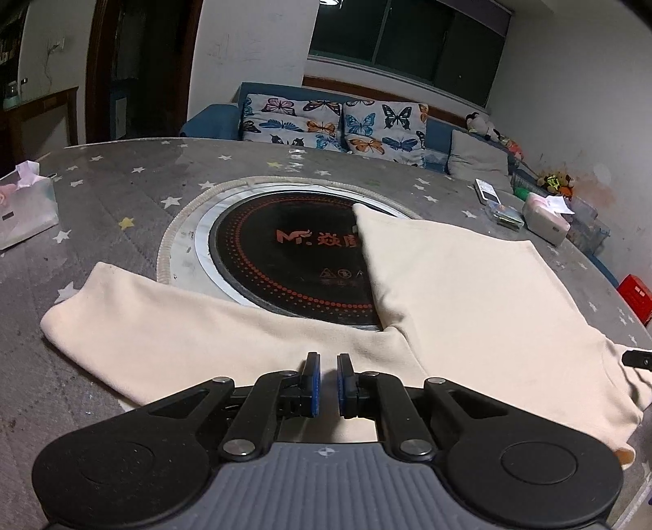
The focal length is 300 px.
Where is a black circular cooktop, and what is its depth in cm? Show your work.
Position in the image: (288, 251)
Edge pixels: (212, 259), (363, 259)
Span in the image = 363 − 212 = 151 px
True span ≈ 13.8 cm
Depth = focal length × true span ÷ span in the image = 300 × 13.8 ÷ 151 = 27.4 cm
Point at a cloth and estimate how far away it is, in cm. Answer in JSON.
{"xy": [449, 288], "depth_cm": 26.7}
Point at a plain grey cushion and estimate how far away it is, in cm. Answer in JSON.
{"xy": [474, 159], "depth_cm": 202.7}
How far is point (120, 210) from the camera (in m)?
0.267
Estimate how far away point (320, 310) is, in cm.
22.3
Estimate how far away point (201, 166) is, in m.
0.390
